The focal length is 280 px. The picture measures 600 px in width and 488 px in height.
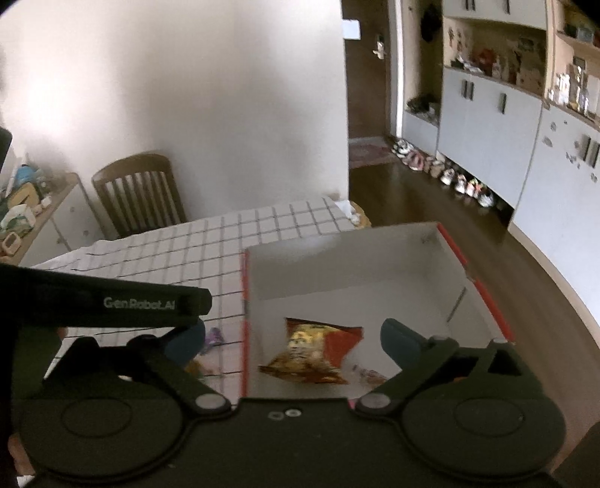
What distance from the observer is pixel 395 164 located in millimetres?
2343

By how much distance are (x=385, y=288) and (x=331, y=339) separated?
0.16 m

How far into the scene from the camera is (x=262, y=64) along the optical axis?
893 mm

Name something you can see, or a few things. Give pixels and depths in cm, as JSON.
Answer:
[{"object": "box", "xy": [375, 270], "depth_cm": 41.1}]

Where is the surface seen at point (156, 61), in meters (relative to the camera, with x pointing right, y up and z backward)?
(-0.529, 0.733, -0.772)

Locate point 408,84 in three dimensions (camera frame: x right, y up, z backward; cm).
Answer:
(109.8, 167.7, -220.8)

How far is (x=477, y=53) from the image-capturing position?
1422mm

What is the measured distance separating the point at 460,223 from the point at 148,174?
1848 millimetres

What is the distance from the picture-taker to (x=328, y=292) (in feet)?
1.39

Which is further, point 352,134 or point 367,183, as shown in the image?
point 352,134

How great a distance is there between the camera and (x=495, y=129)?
1374mm

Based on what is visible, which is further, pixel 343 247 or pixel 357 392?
pixel 343 247

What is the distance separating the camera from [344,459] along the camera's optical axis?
0.133ft

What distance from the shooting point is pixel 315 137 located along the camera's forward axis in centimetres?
115.7

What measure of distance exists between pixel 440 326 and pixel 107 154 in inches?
51.20

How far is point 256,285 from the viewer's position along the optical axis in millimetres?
404

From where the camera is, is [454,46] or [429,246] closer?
[429,246]

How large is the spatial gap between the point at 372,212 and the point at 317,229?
137.3 cm
